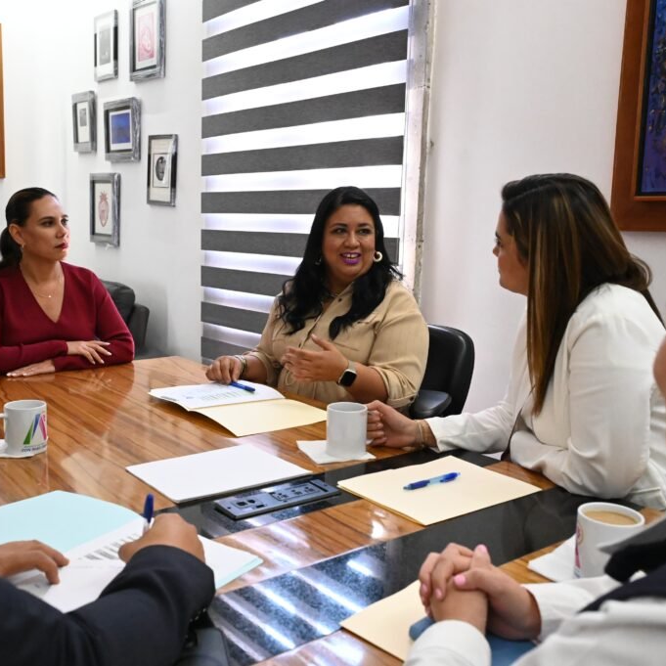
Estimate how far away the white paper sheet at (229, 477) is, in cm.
142.6
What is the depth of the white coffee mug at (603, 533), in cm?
99.0
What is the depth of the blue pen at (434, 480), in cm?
138.1
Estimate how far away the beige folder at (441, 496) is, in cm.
133.8
